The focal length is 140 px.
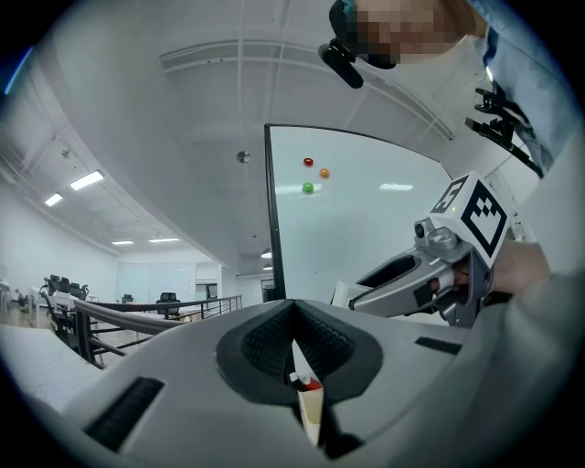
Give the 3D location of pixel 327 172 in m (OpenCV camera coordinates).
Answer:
(0.097, -0.174, 0.357)

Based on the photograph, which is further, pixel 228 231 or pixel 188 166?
pixel 228 231

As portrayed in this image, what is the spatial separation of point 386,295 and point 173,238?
546.1 centimetres

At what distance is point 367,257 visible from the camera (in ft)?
0.92

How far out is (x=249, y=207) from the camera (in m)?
3.43

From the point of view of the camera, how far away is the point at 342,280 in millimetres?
256

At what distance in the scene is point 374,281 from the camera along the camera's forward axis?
159mm

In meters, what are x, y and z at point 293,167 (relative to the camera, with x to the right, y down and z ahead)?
(0.003, -0.185, 0.358)

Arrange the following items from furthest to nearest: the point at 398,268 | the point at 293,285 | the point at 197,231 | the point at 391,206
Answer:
the point at 197,231, the point at 391,206, the point at 293,285, the point at 398,268

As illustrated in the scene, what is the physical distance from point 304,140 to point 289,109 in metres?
2.16

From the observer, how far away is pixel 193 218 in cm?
221.0

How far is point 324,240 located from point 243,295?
5.17 metres

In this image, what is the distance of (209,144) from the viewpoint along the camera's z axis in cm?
193.5

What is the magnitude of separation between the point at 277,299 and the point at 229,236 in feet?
13.51

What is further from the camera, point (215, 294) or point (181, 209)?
point (215, 294)

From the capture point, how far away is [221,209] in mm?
3197

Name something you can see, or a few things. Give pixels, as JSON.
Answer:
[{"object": "box", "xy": [313, 412]}]

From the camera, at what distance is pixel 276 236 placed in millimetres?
275
